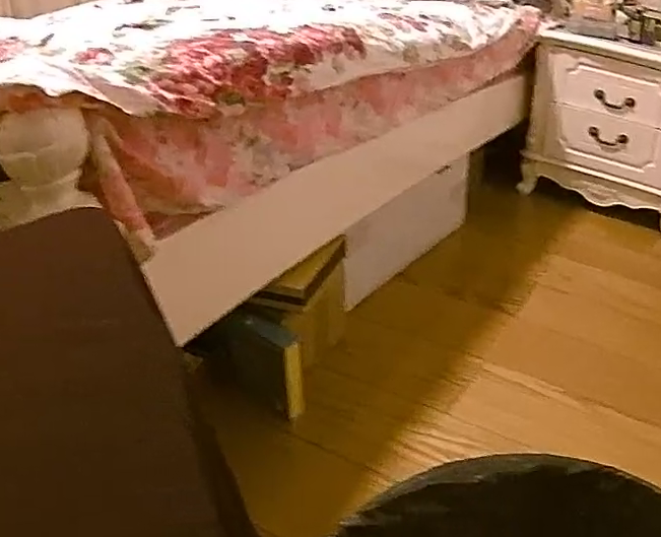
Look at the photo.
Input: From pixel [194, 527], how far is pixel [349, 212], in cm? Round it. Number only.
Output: 102
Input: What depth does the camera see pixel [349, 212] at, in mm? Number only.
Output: 1167
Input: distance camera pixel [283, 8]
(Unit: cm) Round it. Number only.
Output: 121
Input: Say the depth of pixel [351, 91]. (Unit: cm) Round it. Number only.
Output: 103
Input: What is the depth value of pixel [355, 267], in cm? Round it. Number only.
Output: 129
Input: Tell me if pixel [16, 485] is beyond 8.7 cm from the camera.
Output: yes
